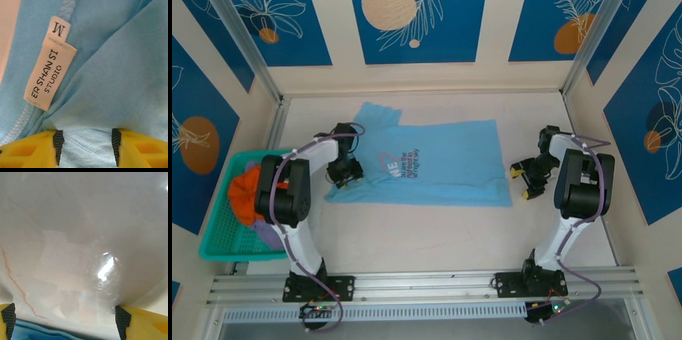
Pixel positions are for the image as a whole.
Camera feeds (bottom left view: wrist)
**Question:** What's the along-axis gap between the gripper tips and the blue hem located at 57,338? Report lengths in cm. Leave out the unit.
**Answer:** 1.1

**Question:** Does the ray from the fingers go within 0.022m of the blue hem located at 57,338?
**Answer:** no

